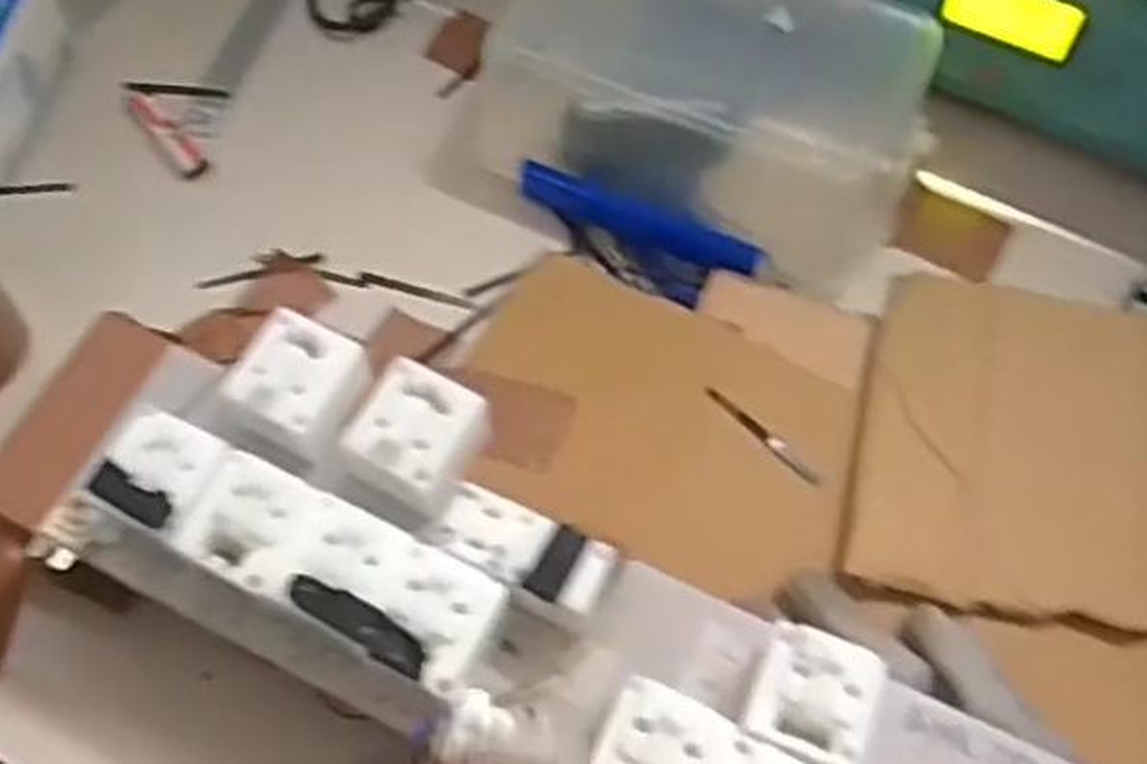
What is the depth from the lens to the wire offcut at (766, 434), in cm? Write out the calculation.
Edge pixels: (710, 388), (819, 484)
Real size across the view ≈ 7.6 cm
Size in pixels = sqrt((819 - 710)^2 + (484 - 388)^2) = 145 px
Focal length ≈ 1180 px
Distance = focal length * real size / size in pixels = 1180 * 7.6 / 145 = 61.8 cm
